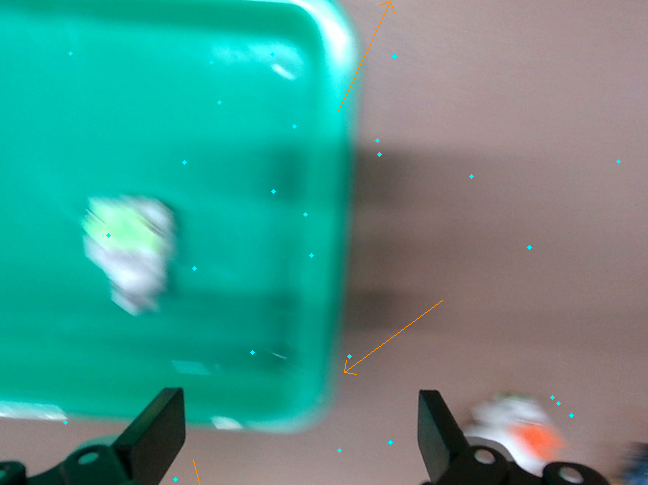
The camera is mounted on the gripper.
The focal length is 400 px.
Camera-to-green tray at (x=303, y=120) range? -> Approx. 22 cm.
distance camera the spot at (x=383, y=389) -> Approx. 29 cm.
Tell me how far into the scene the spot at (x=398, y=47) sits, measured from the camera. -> Approx. 21 cm.
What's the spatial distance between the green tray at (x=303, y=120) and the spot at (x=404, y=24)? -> Approx. 7 cm.
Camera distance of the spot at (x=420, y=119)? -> Approx. 22 cm.
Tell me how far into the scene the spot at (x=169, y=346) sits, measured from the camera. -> Approx. 28 cm.
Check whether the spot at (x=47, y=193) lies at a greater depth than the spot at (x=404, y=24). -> Yes.
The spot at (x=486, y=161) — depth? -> Approx. 23 cm.
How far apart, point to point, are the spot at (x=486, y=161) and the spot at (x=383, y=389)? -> Approx. 17 cm.
